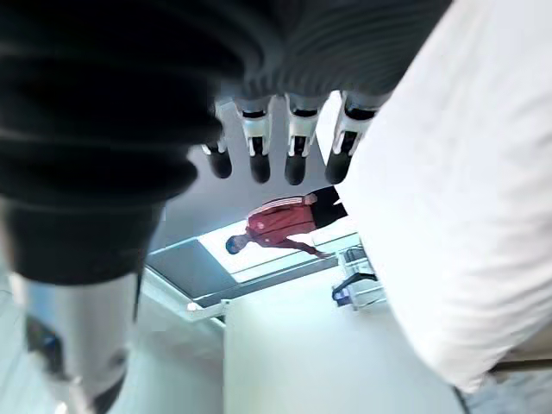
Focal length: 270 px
From the camera, pixel (476,311) is more distant than pixel (244,114) by 0.24 m.
Between pixel (503,26) and pixel (453,87), the distance is 0.06 m.
Measured in 3D, the distance from pixel (244,114) to pixel (517,195) is 0.24 m.
For pixel (253,114) versus pixel (477,324), closer to the camera is pixel (253,114).
Looking through the camera, pixel (503,26) is about 0.17 m away.
